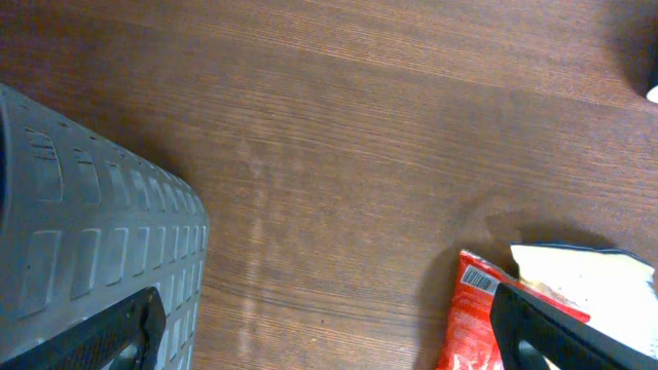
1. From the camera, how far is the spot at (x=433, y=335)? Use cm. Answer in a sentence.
Seen from the camera, the spot at (x=433, y=335) lies at a depth of 33.5 cm.
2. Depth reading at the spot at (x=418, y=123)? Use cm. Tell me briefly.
The spot at (x=418, y=123) sits 35.8 cm from the camera.
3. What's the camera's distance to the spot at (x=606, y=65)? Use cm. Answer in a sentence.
The spot at (x=606, y=65) appears at a camera distance of 35.9 cm.
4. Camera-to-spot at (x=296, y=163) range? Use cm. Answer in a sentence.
The spot at (x=296, y=163) lies at roughly 35.6 cm from the camera.
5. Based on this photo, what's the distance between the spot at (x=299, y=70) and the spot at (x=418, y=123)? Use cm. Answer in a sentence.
The direct distance between the spot at (x=299, y=70) and the spot at (x=418, y=123) works out to 14.2 cm.
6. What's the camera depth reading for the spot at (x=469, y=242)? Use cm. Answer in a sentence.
The image puts the spot at (x=469, y=242) at a depth of 34.4 cm.
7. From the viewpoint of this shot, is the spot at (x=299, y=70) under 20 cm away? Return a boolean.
False
